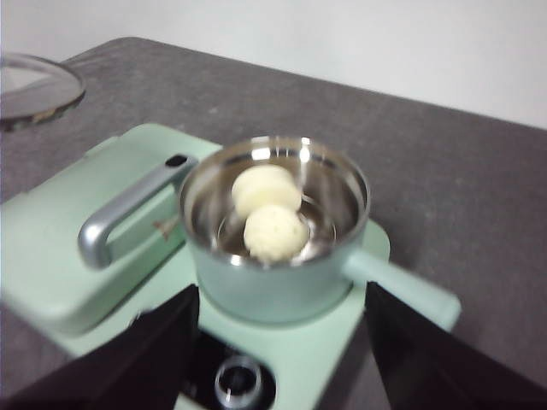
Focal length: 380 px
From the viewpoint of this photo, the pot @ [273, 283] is 27.3 centimetres away.
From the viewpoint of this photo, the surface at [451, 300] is 25.8 centimetres away.
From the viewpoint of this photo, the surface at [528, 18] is 54.8 centimetres away.
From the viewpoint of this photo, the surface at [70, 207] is 38.0 centimetres away.
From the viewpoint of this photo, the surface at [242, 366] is 27.6 centimetres away.
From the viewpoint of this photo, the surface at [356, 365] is 35.2 centimetres away.
